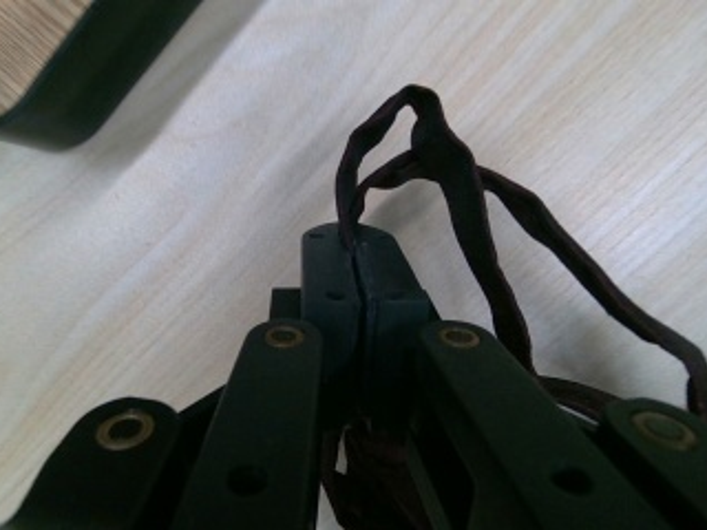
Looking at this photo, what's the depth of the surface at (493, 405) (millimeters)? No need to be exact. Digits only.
63
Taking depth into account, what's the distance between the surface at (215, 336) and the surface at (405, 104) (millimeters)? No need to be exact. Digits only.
79
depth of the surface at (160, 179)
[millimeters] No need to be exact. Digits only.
128
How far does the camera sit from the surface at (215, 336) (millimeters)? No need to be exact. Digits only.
129
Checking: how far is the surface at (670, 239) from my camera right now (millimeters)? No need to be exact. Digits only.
125
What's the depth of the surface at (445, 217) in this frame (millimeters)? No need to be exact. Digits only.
127
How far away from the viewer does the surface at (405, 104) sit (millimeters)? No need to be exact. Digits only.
123
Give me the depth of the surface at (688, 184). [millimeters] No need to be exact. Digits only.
125
